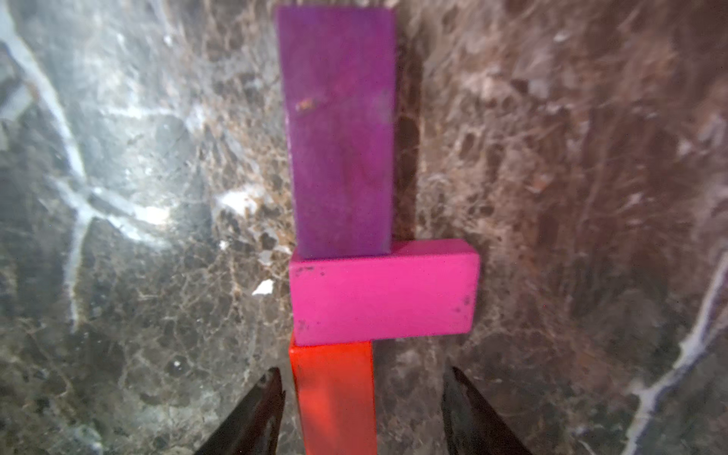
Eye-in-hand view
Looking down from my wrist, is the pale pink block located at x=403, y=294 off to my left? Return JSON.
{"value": false}
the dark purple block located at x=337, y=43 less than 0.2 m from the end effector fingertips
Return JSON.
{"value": true}
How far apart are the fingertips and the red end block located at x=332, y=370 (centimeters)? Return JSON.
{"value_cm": 1.3}
